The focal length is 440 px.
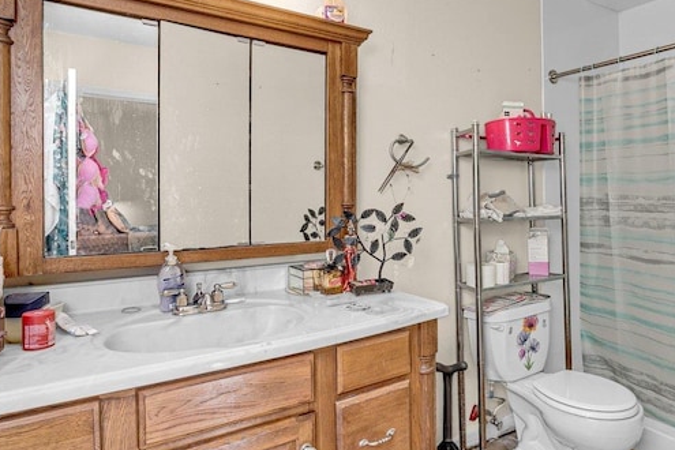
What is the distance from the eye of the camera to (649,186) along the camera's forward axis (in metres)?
2.04

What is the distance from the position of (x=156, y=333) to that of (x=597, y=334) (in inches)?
86.9

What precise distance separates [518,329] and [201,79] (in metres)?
1.73

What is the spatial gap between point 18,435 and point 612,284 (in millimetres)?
2452

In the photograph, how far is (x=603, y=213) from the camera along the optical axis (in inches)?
88.7

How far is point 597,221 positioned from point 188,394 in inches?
86.2

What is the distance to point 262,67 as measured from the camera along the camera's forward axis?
156 centimetres

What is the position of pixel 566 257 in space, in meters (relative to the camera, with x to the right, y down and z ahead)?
(1.19, 0.17, 2.19)

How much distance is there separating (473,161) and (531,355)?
3.26 feet

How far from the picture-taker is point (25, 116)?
48.4 inches

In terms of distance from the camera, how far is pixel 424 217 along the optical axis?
2011 millimetres

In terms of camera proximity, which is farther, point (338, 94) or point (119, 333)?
point (338, 94)

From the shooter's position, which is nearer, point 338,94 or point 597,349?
point 338,94

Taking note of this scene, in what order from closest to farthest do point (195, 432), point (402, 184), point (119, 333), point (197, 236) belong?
1. point (195, 432)
2. point (119, 333)
3. point (197, 236)
4. point (402, 184)

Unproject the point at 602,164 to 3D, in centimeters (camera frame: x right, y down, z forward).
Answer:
(143, -33, 224)

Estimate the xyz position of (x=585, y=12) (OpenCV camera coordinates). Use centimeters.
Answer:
(150, -128, 248)

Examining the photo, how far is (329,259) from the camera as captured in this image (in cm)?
166

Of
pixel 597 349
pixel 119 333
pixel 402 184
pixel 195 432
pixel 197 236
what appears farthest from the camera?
pixel 597 349

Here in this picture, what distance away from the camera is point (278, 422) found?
112 cm

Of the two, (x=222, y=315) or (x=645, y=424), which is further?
(x=645, y=424)

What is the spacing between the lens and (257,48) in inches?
60.9

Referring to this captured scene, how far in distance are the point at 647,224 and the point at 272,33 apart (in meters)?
1.97

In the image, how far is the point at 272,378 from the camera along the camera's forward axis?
1.09m
